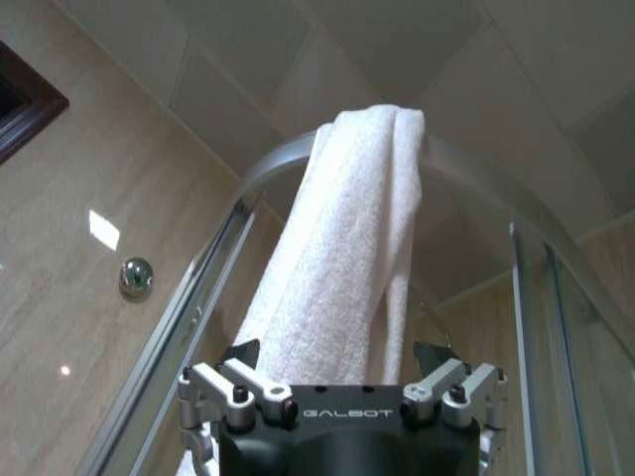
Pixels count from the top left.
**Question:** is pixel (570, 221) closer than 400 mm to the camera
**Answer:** no

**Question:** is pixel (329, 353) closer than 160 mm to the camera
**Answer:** no

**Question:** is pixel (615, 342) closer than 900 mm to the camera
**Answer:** yes

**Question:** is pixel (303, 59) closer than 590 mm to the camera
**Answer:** no

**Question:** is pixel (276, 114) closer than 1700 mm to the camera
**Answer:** yes

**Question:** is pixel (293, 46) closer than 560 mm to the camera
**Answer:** no

